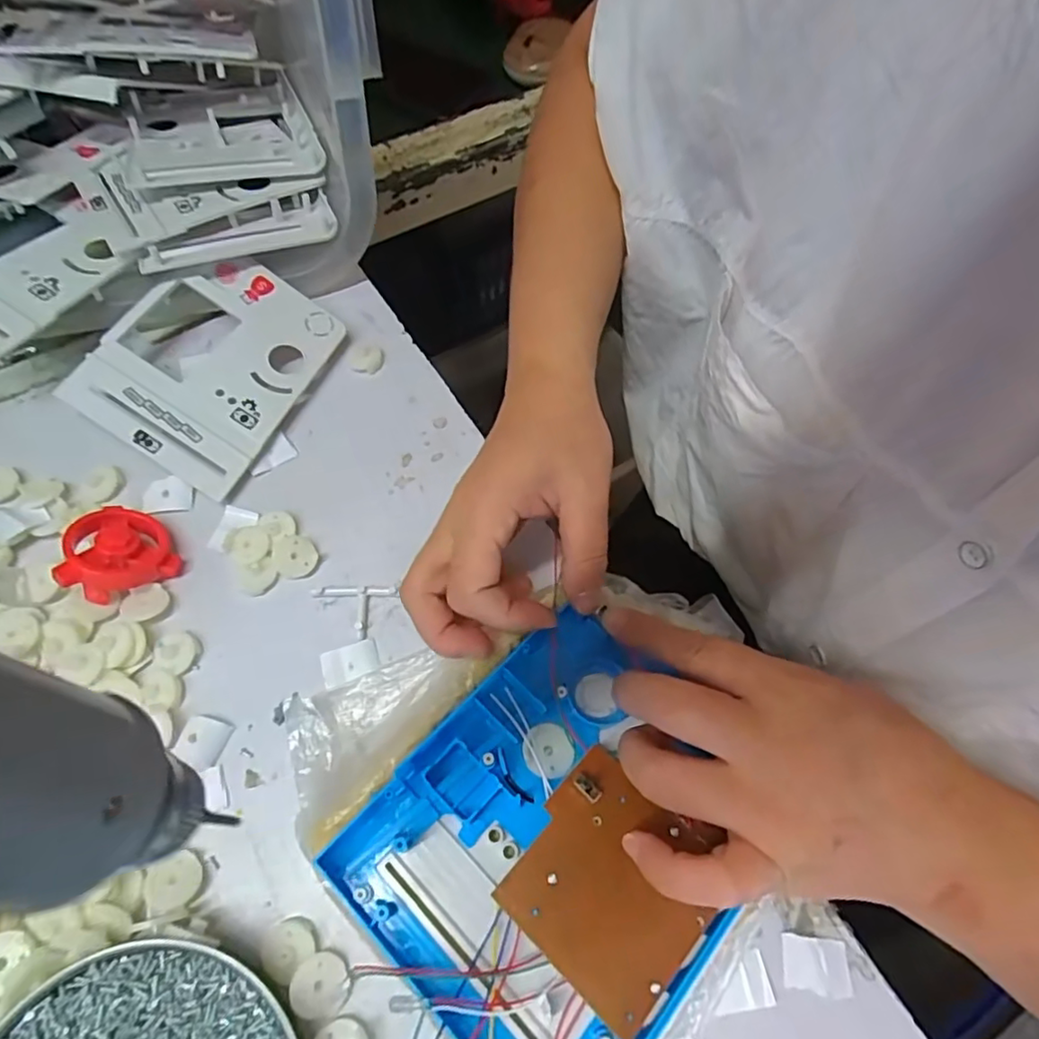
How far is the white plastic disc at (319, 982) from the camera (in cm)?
25.3
